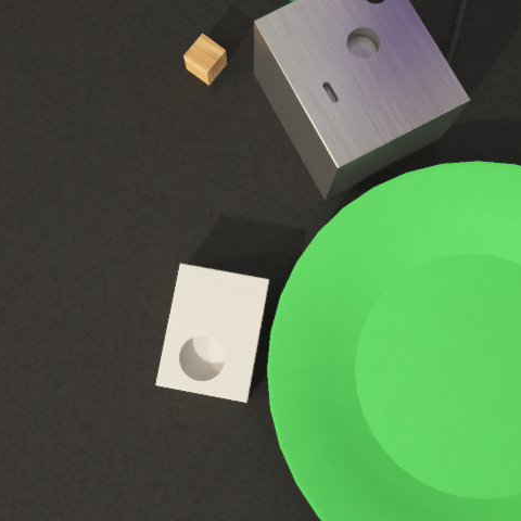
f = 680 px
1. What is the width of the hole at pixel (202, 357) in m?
0.03 metres
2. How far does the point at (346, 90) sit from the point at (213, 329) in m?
0.16 metres
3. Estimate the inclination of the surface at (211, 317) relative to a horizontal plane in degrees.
0 degrees
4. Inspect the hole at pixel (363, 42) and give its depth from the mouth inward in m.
0.01 metres
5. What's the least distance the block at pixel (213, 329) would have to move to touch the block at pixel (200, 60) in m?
0.13 metres
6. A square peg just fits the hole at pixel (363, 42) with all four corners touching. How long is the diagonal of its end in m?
0.02 metres
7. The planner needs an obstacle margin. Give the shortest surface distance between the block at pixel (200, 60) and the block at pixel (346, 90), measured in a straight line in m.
0.02 metres
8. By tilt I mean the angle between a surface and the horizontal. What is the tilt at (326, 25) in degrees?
0 degrees
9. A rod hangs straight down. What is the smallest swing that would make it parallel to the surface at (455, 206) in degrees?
66 degrees
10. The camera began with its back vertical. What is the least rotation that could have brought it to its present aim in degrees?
81 degrees
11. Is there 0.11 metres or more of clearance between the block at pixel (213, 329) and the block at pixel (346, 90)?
no
